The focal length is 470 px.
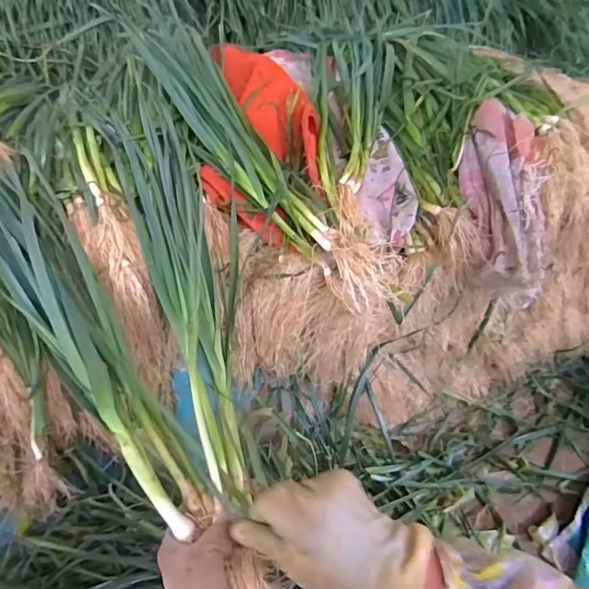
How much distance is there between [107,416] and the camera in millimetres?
462

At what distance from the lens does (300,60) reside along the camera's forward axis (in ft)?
2.97

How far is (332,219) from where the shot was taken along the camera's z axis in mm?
634

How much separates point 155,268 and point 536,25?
1.88m

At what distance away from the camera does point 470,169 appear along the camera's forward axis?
73.5 centimetres

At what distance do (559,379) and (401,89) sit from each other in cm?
79.4

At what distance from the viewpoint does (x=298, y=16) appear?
1.48m

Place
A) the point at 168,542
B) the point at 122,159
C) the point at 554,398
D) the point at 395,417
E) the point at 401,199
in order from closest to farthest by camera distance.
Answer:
the point at 168,542 → the point at 122,159 → the point at 401,199 → the point at 395,417 → the point at 554,398

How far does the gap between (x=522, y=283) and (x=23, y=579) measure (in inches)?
35.06

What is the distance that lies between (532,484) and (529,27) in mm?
1662

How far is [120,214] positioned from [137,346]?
0.567 feet

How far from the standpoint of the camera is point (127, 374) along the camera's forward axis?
50.3 cm

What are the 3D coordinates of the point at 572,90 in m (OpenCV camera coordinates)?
(0.563, -0.412, 0.952)

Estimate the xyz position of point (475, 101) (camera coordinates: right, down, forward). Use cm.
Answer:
(29.9, -32.1, 78.0)

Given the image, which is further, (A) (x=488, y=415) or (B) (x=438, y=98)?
(A) (x=488, y=415)

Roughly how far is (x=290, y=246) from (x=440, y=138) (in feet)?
1.22

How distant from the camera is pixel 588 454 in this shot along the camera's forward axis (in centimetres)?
105.1

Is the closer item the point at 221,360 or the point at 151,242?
the point at 221,360

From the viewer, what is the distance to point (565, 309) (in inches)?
40.83

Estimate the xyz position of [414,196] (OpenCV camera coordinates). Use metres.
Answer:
(0.185, -0.151, 0.726)

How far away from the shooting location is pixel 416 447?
39.46 inches

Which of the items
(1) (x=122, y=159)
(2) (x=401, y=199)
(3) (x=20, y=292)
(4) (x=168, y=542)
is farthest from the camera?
(2) (x=401, y=199)

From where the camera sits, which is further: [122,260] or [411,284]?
[411,284]
